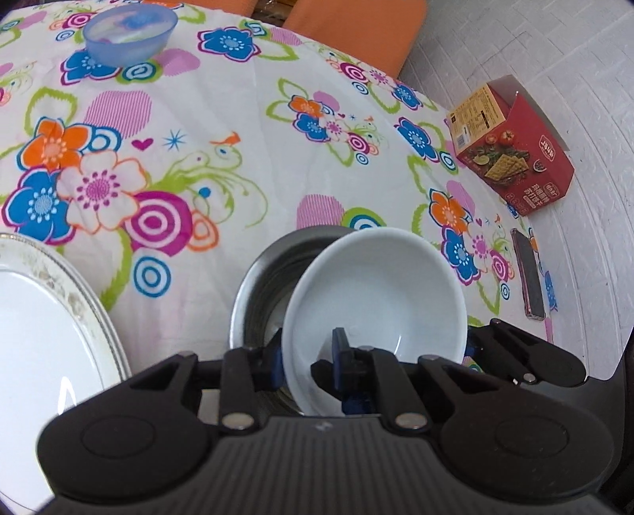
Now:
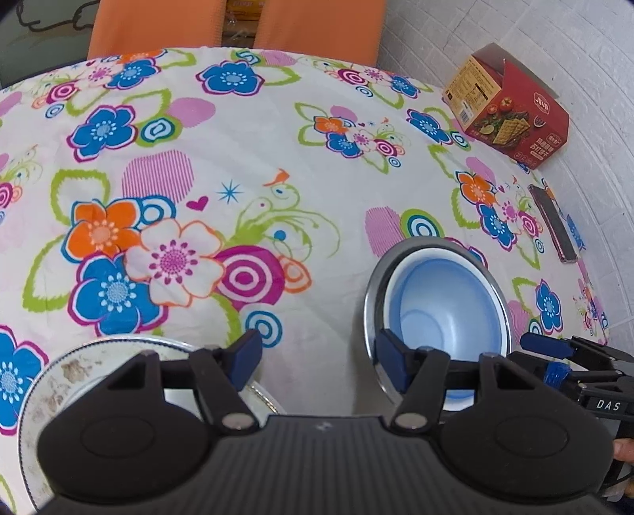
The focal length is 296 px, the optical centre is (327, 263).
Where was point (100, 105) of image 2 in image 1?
[102, 38]
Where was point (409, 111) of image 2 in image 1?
[401, 119]
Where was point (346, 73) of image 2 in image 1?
[348, 67]
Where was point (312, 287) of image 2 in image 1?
[216, 251]
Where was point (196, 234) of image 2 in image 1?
[127, 170]
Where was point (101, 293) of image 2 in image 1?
[31, 202]
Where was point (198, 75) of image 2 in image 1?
[200, 33]
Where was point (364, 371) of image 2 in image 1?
hidden
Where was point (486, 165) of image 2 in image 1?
[469, 194]
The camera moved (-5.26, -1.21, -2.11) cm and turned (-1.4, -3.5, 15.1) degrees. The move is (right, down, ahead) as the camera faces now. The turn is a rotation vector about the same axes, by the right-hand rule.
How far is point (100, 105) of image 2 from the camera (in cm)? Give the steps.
Match in image 1: (102, 38)
Lens distortion: too large to triangulate
Depth ≈ 21.3 cm
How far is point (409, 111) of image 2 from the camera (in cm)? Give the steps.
Match in image 1: (401, 119)
Lens distortion: too large to triangulate
Depth ≈ 39.2 cm
